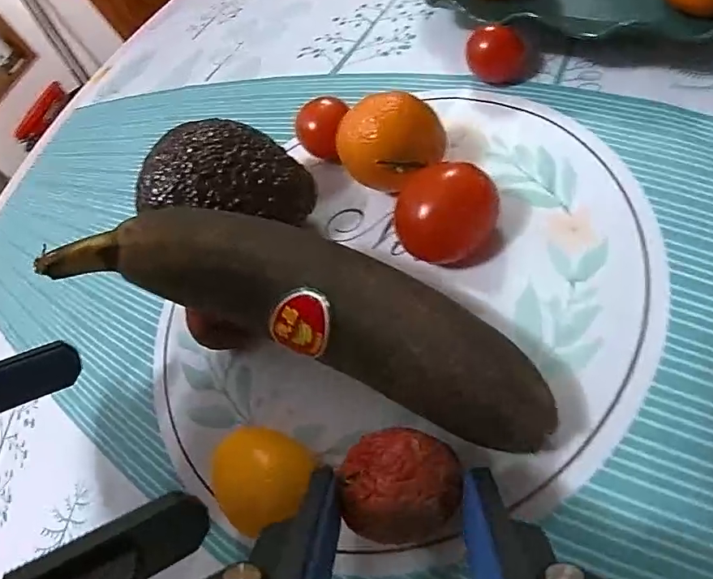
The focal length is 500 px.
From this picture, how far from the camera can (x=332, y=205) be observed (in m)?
0.207

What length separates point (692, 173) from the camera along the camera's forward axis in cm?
14.7

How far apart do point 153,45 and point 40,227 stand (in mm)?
252

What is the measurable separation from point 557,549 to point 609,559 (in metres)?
0.015

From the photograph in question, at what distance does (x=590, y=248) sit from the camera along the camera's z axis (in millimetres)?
149

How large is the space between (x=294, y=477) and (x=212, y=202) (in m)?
0.097

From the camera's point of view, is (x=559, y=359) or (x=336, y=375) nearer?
(x=559, y=359)

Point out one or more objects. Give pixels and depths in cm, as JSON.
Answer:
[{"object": "rough red fruit", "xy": [398, 484], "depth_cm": 10.8}]

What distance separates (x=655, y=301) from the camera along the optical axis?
5.16 inches

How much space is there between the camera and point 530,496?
0.119m

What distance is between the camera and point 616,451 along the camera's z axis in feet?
0.377

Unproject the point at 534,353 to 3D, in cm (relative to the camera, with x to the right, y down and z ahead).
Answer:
(5.3, 1.8, 13.9)

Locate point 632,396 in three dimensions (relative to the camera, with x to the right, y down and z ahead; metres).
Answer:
(0.077, 0.028, 0.120)

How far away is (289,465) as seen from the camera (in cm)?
12.8

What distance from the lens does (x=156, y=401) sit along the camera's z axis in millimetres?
194

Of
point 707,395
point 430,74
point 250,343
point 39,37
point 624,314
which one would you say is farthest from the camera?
point 39,37

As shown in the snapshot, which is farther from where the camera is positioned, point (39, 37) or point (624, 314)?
point (39, 37)

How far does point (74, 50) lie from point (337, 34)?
4.789ft
